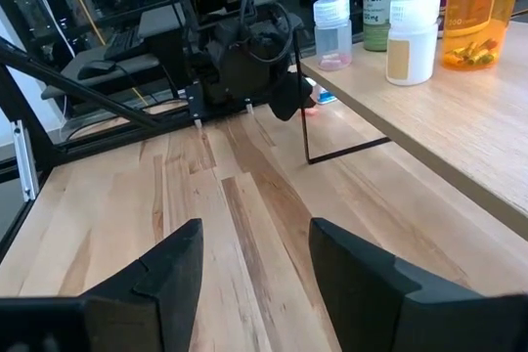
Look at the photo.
Operator: If you tore the picture into two strips with a vertical tear separating the orange bottle @ column 477, row 18 from the green bottle @ column 379, row 35, which strip would the orange bottle @ column 477, row 18 be on, the left or right strip?
Robot: right
Operator: Shove the green bottle @ column 379, row 35 away from the orange bottle @ column 477, row 18: does it go left or right in this picture?
Robot: left
